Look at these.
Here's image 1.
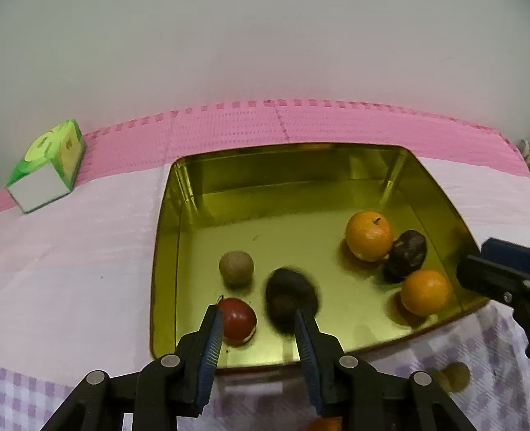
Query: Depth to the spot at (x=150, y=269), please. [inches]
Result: 7.5in
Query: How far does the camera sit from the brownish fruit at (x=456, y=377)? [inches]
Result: 4.3in
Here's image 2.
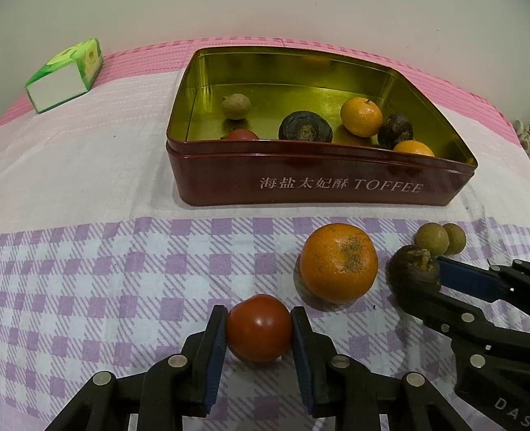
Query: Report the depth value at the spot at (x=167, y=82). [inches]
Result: 10.5in
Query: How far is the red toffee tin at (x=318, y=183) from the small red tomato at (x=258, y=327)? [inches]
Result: 3.7in
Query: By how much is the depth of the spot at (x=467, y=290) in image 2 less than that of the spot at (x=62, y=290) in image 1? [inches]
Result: 2.0in
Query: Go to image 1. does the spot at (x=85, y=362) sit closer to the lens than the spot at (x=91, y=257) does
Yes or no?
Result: yes
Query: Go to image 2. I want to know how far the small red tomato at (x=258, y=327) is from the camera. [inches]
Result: 3.8in
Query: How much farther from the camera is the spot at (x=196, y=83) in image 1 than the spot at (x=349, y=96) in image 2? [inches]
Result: 3.5in
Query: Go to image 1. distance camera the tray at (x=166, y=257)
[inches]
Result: 6.4in
